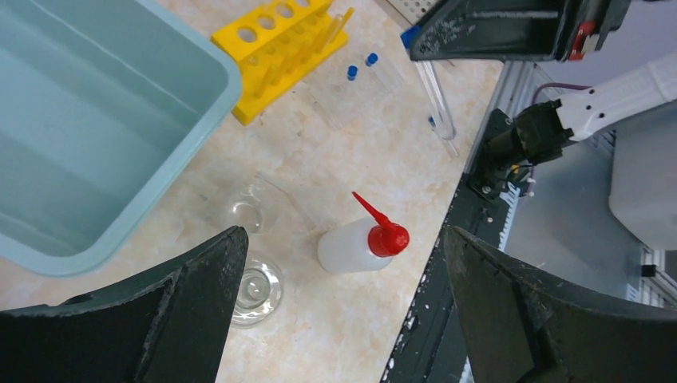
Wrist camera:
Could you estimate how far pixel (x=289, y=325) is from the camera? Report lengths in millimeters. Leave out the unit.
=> 409
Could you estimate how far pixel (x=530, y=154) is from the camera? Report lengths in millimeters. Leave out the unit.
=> 533
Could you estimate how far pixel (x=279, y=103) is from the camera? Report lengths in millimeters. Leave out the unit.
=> 479
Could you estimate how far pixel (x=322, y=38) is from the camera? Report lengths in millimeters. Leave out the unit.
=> 466
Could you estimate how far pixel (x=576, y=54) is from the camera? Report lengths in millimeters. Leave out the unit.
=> 184
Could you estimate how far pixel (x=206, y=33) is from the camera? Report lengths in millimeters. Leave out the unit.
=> 456
